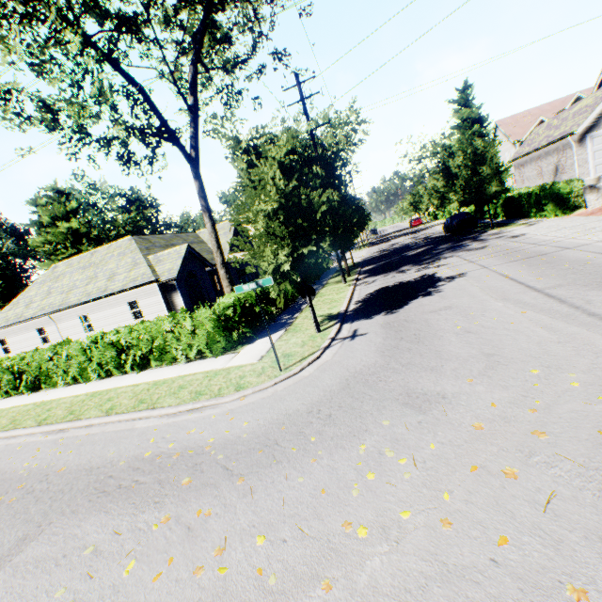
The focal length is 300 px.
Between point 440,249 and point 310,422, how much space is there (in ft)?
59.0

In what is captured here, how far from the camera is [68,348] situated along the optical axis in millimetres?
11742

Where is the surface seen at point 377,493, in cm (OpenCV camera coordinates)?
(86, 215, 336)

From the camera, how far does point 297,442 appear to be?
183 inches

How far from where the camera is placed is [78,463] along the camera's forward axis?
19.9ft

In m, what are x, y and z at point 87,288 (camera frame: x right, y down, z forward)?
(-17.03, -1.01, 23.95)

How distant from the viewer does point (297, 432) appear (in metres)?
4.89

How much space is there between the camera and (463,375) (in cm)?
509

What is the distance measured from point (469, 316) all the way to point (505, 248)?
894 centimetres

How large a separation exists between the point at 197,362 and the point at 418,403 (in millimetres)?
7735

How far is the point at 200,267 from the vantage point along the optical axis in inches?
969

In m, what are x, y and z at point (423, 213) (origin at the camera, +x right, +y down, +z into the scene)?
(21.40, -15.17, 52.47)

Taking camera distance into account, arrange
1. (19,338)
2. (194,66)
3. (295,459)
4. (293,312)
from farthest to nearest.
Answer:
(19,338)
(194,66)
(293,312)
(295,459)

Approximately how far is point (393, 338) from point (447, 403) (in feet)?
10.2

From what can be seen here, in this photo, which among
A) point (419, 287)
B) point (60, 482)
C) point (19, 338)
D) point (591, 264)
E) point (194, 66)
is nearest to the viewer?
point (60, 482)

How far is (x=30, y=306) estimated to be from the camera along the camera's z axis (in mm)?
26000

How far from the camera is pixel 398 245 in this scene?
31.5 metres

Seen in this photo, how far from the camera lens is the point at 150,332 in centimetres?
1077

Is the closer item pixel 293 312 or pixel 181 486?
pixel 181 486

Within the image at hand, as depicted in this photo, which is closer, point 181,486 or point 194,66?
point 181,486

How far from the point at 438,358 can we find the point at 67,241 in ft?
208

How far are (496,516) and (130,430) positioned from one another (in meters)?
7.08

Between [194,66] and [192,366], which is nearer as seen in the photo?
[192,366]
